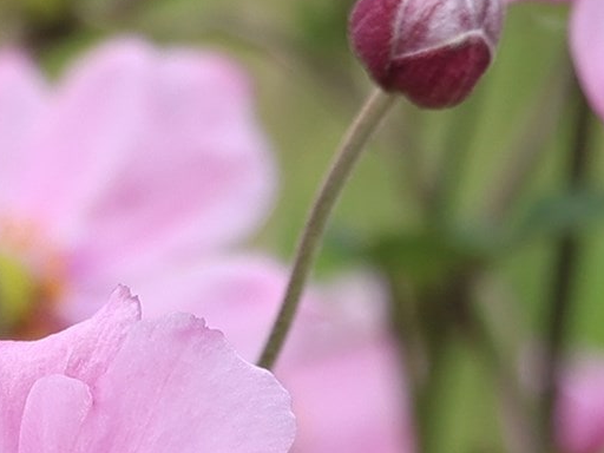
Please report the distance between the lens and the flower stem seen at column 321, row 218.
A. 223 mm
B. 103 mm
A

